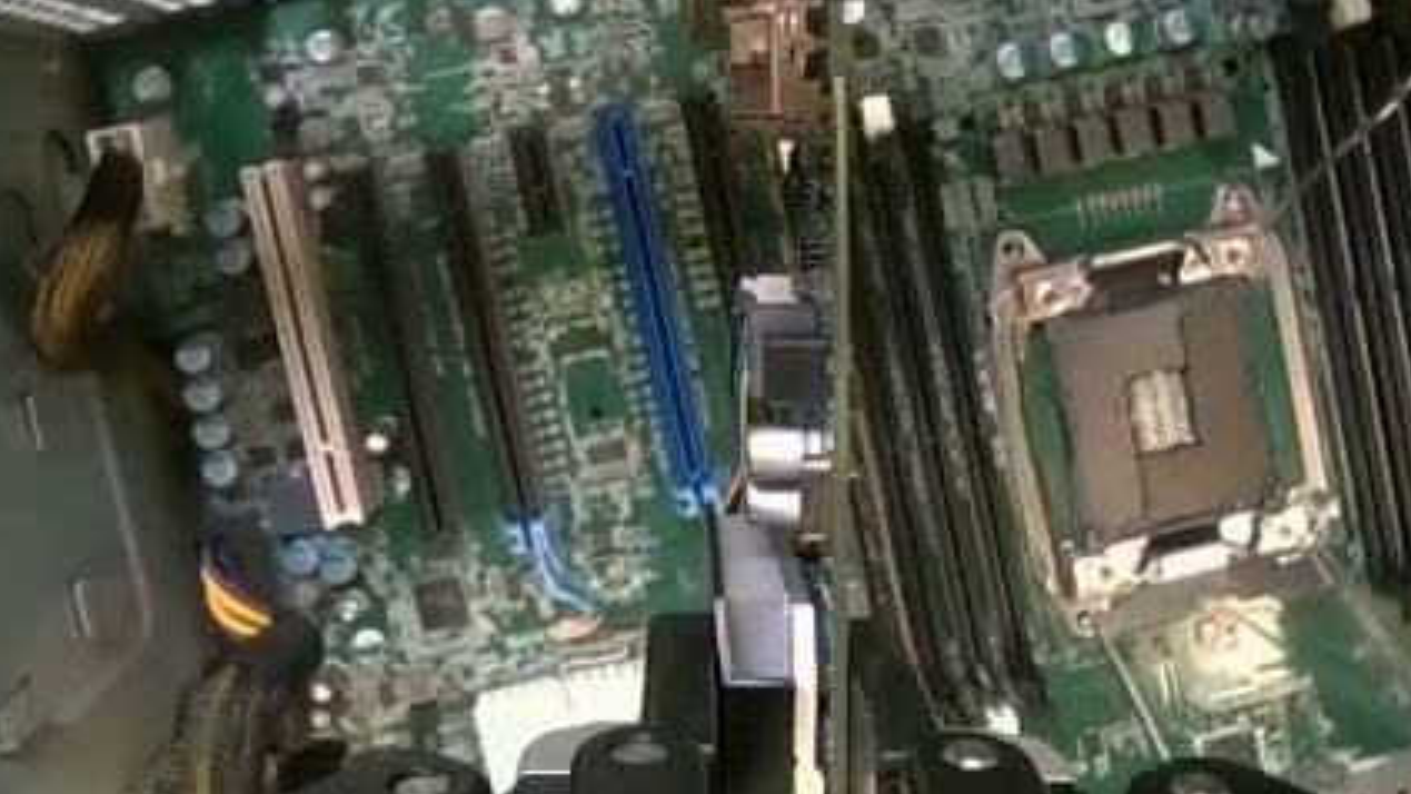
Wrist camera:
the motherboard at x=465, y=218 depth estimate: 30.4 cm
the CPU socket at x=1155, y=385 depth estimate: 31.9 cm
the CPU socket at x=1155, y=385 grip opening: 7.6 cm
